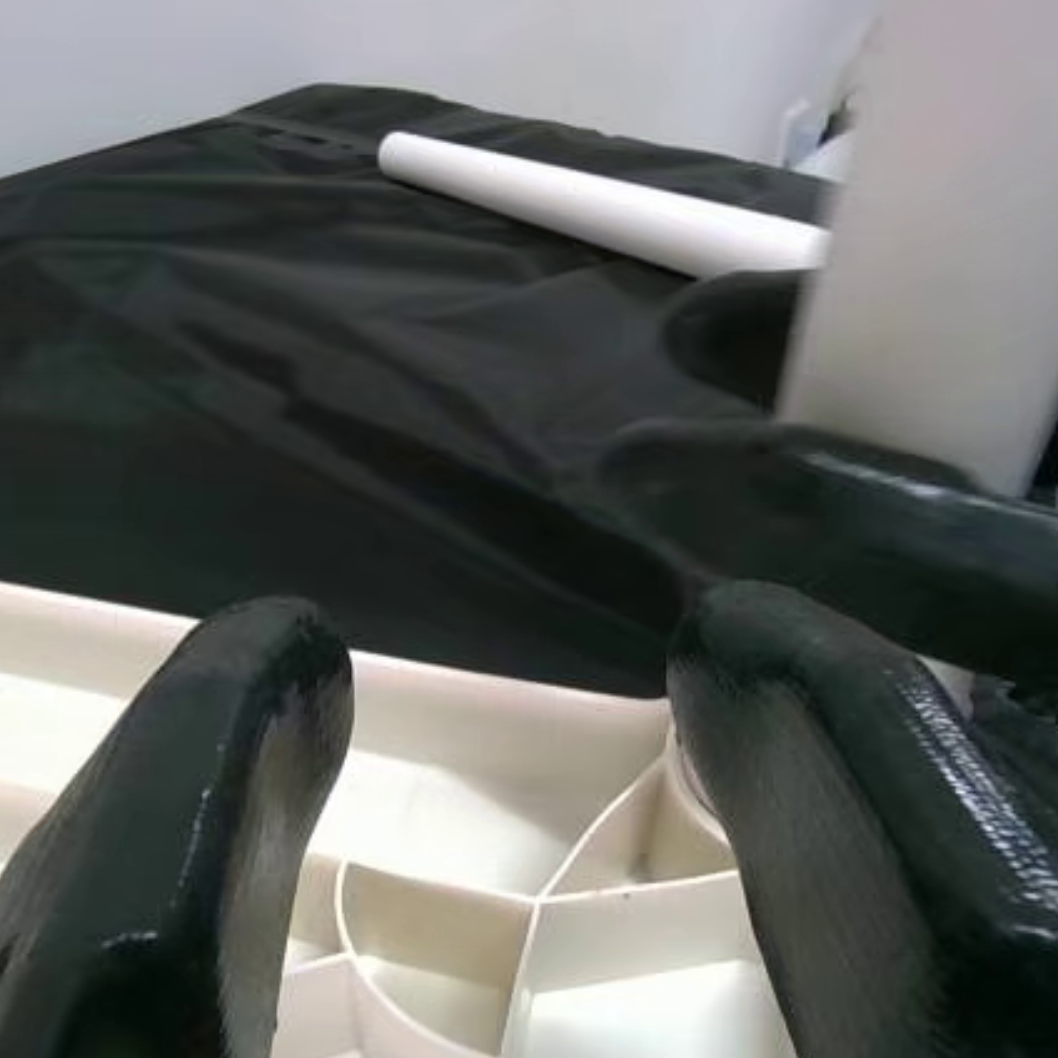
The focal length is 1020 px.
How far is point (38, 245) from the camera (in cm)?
56.0
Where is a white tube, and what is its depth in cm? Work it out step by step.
Pixel: (702, 238)
Edges: (591, 244), (606, 178)
Size in the image = √((606 − 591)² + (244 − 178)²) = 68 px
Actual size ≈ 3.7 cm
Depth = focal length × actual size / size in the image = 1020 × 3.7 / 68 = 55.5 cm
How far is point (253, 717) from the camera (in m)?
0.07
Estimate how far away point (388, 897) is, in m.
0.20
